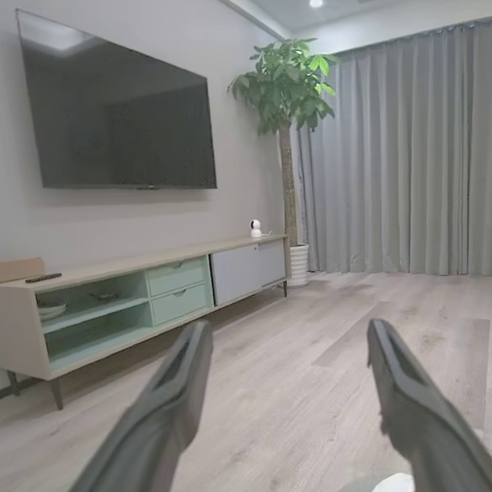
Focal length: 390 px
<question>If every pixel's x is replaced by the image width minus x, which side of the potted plant does the television land on, right or left? Answer in JSON.</question>
<answer>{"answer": "right"}</answer>
<question>If the television were nudged away from the picture's centre line, which way would it travel, right or left? Answer in JSON.</question>
<answer>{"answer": "left"}</answer>
<question>Which would a lidar pulse from the camera bounce back from sooner: the potted plant or the television? Answer in JSON.</question>
<answer>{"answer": "the television"}</answer>
<question>For the potted plant and the television to be equally far from the camera by moving only the potted plant, should the potted plant go toward the camera or away from the camera? Answer in JSON.</question>
<answer>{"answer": "toward the camera"}</answer>
